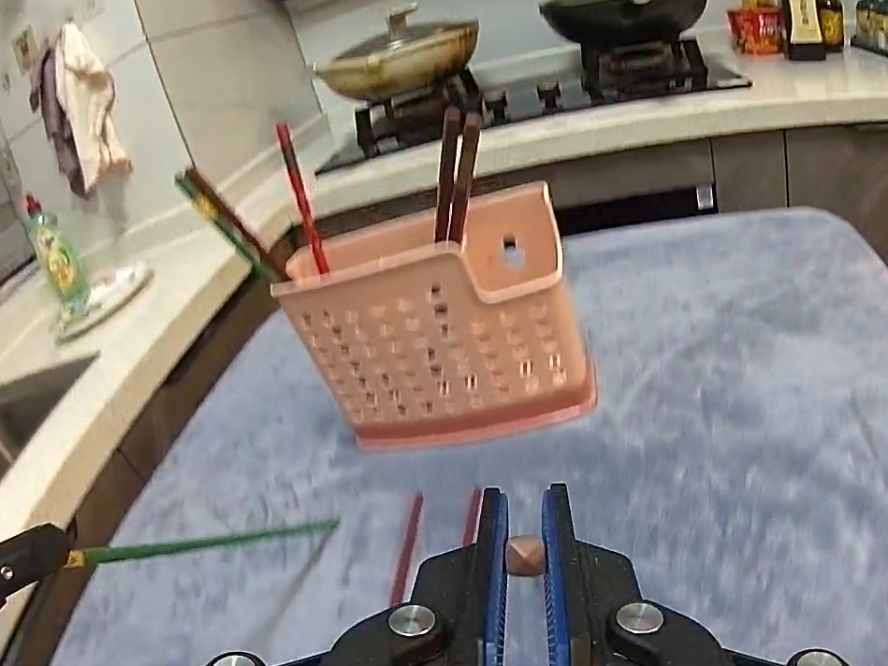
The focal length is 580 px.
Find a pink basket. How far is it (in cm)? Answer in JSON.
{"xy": [432, 340], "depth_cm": 36.3}
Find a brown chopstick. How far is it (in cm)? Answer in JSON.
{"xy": [474, 122], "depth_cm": 27.5}
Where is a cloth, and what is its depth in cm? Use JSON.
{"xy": [84, 83], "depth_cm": 68.7}
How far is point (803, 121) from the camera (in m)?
0.74
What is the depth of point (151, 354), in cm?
54.6
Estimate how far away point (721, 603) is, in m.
0.26
